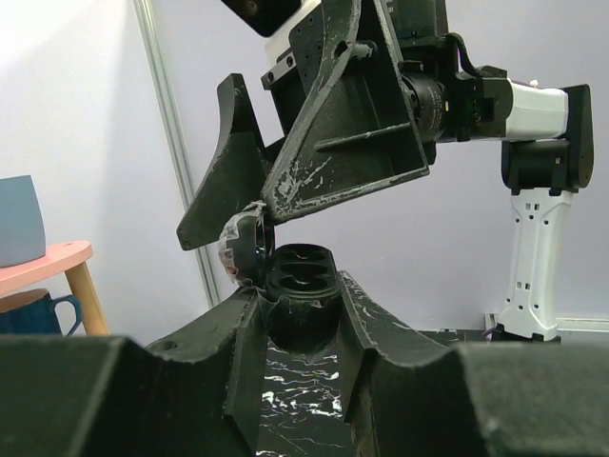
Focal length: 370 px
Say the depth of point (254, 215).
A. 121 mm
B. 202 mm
A.
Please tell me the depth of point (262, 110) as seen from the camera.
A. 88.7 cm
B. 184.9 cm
A.
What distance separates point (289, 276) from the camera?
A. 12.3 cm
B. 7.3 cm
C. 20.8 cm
A.
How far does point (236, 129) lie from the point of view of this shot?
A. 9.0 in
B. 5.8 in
A.
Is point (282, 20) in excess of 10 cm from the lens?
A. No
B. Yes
B.
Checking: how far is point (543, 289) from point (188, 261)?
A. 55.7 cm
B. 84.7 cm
B.
